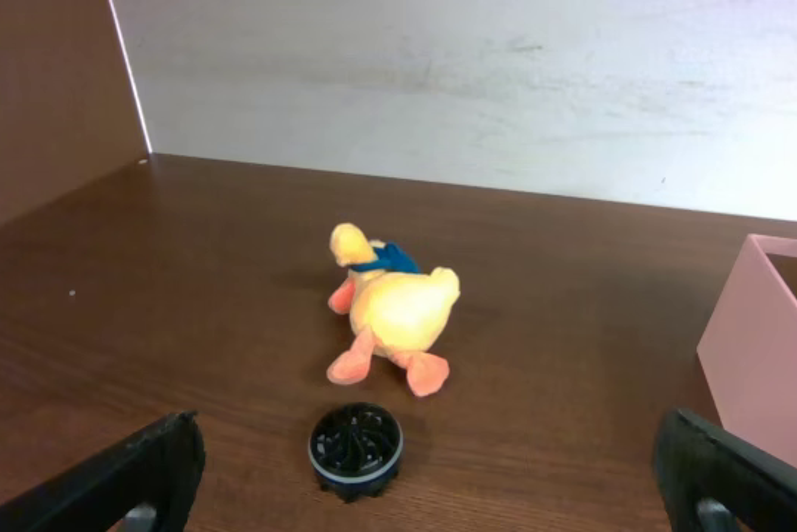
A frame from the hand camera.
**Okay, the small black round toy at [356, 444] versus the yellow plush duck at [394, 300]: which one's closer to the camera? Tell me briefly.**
Should be the small black round toy.

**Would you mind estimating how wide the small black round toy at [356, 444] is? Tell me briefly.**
It's about 1.9 inches across.

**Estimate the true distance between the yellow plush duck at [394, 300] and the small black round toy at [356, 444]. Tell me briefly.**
Close to 3.9 inches.

